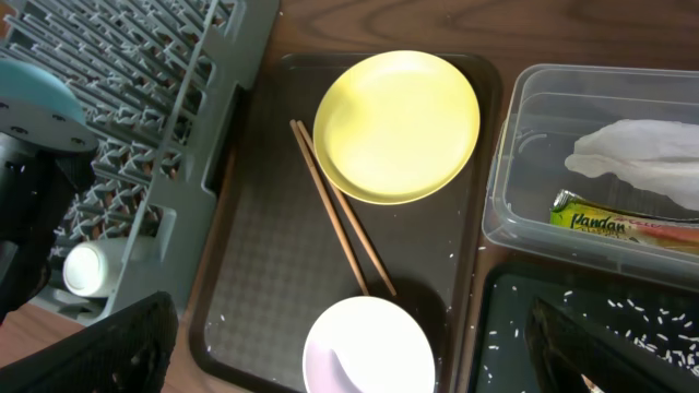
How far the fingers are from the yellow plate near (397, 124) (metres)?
About 0.342 metres

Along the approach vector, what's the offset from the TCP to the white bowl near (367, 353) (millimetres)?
About 179 millimetres

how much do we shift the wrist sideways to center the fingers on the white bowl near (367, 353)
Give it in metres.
0.020 metres right

